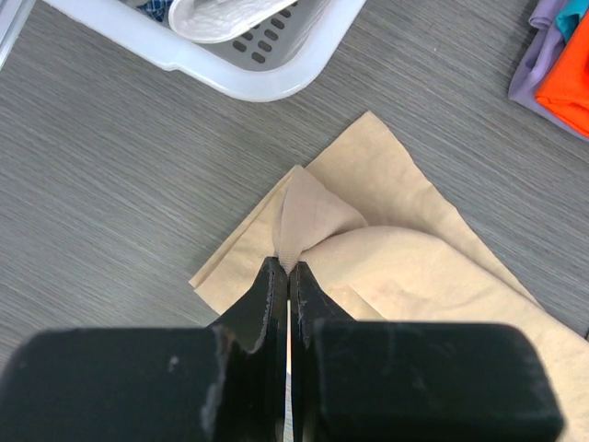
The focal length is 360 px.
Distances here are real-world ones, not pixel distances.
Query: how far away is the spot at pixel <453, 13> from the spot at pixel <355, 99>
Result: Around 99 millimeters.
Query: how far is it the spot at pixel <180, 86> to the spot at pixel <467, 35>
Result: Around 220 millimeters.
Query: How far into the scene is the spot at pixel <83, 48>, counting from the camera?
Result: Around 265 millimeters.
Query: What's the distance from my viewpoint to the spot at pixel <453, 13>?
Result: Around 270 millimeters.
Query: camera to the spot at pixel <180, 86> distance pls
Result: Around 269 millimeters.
